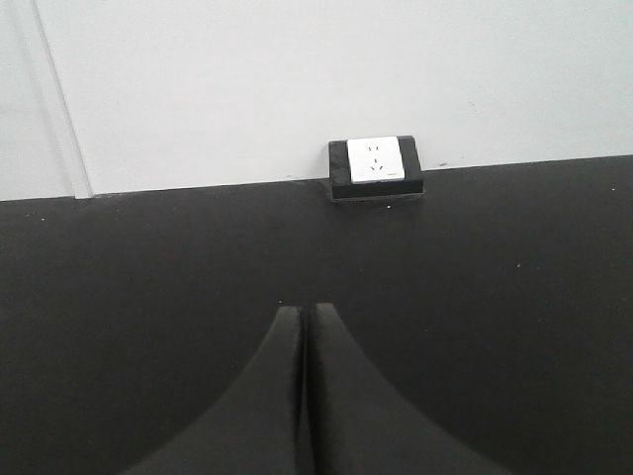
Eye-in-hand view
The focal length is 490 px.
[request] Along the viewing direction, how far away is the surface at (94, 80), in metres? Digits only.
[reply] 0.765
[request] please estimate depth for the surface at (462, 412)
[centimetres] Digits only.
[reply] 41.2
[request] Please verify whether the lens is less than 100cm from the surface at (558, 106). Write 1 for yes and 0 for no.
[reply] 1
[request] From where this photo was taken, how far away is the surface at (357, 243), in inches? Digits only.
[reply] 25.8
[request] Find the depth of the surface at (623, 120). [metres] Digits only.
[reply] 0.827
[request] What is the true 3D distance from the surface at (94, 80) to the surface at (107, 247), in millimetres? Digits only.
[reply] 272
